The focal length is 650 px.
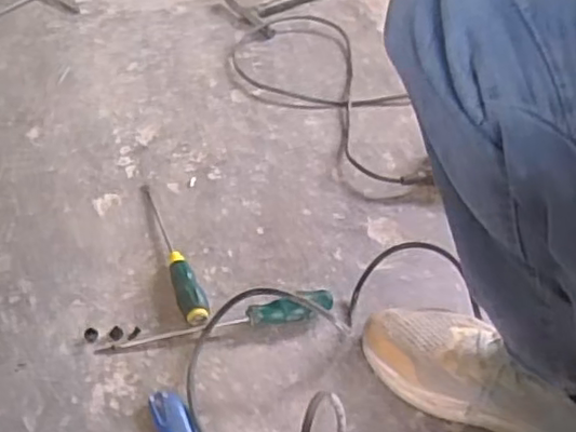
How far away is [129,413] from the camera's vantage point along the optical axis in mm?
633

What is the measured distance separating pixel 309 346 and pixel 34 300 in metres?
0.319

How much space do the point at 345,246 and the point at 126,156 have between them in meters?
0.337

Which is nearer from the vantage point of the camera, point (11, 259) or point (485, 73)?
point (485, 73)

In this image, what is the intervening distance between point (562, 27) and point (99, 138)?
725 mm

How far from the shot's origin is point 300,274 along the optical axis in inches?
31.92

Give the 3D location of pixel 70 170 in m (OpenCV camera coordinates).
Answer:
(-0.306, -0.066, 0.893)

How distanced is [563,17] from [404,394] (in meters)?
0.438

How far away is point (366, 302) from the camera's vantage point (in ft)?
2.571

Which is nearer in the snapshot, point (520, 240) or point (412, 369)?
point (520, 240)

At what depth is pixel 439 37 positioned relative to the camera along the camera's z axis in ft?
1.293

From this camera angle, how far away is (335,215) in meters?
0.899

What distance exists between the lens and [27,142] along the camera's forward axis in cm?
92.6

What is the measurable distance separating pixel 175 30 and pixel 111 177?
43.1 cm

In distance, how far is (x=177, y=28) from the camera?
1219 mm

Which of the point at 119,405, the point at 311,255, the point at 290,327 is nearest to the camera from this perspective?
the point at 119,405

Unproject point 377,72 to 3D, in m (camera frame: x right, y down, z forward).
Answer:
(0.147, -0.243, 1.183)

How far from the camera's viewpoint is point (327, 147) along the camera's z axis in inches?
39.45

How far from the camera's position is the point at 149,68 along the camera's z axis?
1.112m

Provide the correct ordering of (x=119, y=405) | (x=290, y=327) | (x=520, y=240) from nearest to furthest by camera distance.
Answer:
(x=520, y=240) < (x=119, y=405) < (x=290, y=327)

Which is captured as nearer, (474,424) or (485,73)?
(485,73)

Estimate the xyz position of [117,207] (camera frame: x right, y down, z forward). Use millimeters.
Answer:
(-228, -11, 852)

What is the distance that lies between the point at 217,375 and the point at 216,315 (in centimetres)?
6.9
